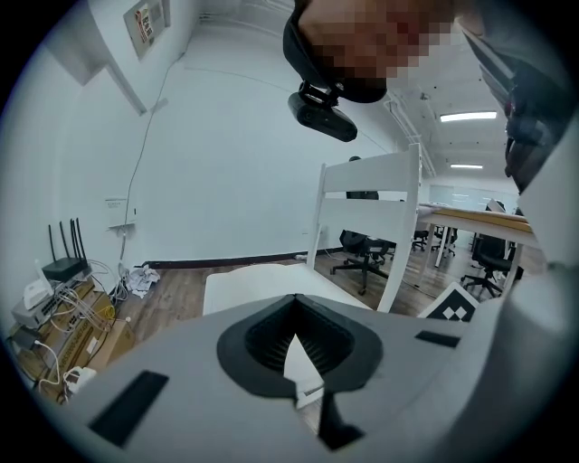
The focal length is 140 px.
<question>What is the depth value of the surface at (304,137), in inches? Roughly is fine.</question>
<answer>approximately 55 in</answer>
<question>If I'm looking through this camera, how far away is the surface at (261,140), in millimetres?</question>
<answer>approximately 1190 mm</answer>
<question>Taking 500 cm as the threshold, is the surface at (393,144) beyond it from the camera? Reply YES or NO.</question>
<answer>NO</answer>
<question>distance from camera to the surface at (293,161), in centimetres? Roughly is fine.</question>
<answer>approximately 139 cm</answer>
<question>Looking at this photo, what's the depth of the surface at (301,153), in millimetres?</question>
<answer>approximately 1420 mm</answer>
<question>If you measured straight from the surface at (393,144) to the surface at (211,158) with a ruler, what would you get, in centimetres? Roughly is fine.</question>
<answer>approximately 352 cm</answer>
